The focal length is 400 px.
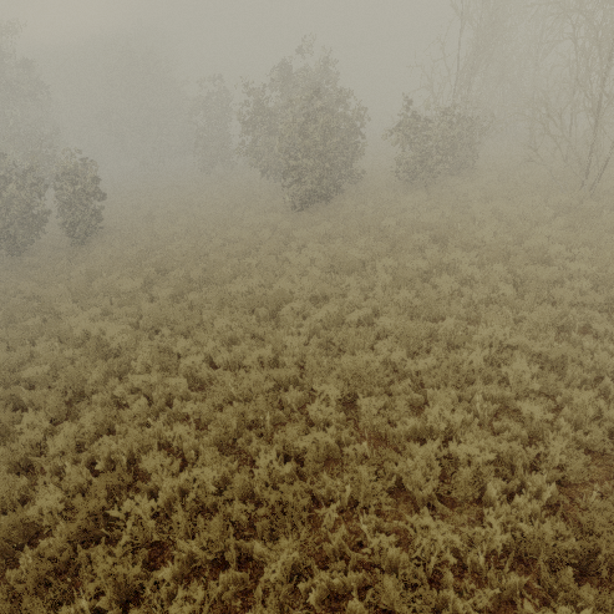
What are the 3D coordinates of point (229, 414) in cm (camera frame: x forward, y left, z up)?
(624, 124, -171)

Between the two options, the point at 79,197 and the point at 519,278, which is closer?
the point at 519,278

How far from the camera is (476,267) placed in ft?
36.7

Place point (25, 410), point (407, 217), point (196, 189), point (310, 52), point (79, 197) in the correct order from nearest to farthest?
point (25, 410) → point (407, 217) → point (79, 197) → point (310, 52) → point (196, 189)

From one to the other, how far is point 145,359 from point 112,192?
3184 centimetres

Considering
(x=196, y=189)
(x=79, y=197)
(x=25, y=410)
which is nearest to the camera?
(x=25, y=410)

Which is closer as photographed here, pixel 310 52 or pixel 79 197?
pixel 79 197

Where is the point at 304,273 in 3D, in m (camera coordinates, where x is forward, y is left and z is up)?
(11.90, 0.10, 0.99)

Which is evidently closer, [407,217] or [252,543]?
[252,543]

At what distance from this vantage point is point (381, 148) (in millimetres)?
32932

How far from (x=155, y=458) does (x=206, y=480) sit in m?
1.36

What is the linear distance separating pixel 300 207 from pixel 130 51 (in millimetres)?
32847

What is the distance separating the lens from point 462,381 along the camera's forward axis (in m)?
6.47

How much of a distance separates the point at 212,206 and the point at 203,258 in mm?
9299

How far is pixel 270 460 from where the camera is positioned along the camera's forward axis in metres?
5.95

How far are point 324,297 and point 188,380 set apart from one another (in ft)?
13.9

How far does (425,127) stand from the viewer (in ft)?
60.3

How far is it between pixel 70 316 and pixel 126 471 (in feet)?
21.5

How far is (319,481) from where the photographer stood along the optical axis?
5507 mm

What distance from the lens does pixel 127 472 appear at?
20.2ft

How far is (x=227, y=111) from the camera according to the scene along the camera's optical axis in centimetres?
3186
